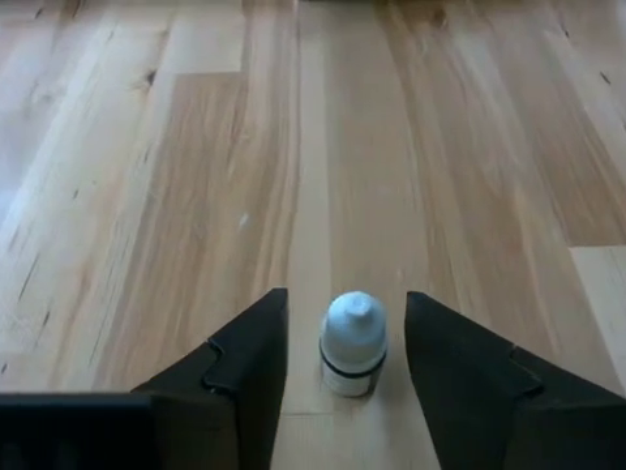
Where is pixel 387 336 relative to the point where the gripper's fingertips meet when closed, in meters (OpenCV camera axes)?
(0.014, 0.013, 0.030)

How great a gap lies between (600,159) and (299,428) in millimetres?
164

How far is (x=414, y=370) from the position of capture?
98mm

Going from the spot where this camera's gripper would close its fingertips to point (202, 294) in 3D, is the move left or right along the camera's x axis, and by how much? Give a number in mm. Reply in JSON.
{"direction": "left", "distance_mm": 50}

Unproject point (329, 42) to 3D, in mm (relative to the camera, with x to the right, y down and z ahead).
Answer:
(9, -107, 235)

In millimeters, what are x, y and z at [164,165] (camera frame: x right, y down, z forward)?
(-66, -31, 188)

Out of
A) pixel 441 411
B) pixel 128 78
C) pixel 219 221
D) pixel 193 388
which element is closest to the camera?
pixel 193 388

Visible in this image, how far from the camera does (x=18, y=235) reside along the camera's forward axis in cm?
16.9

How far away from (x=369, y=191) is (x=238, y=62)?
11.2 cm

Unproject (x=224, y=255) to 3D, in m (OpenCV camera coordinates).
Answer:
(-0.033, 0.008, 0.160)

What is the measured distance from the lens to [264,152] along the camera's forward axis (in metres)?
0.190

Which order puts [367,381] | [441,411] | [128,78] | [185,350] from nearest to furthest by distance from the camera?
[441,411] → [367,381] → [185,350] → [128,78]

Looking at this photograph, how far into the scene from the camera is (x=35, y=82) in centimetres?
22.5

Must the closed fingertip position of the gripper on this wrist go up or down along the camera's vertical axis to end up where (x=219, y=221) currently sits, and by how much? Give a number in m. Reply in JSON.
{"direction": "up", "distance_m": 0.026}

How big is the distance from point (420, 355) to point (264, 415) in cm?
3.9

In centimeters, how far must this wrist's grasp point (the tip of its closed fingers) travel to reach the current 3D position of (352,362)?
1.2

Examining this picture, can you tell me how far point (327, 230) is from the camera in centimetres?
16.4

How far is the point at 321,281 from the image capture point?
15.2cm

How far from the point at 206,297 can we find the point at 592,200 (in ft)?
0.507

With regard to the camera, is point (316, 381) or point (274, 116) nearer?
point (316, 381)

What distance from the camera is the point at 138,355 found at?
0.457 feet

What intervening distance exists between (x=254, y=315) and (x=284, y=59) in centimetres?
17.9

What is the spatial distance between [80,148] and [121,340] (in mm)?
103

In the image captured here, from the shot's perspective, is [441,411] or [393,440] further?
[393,440]

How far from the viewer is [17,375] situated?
137 millimetres

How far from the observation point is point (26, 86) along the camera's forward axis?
22.4 centimetres

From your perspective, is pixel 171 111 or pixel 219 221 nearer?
pixel 219 221
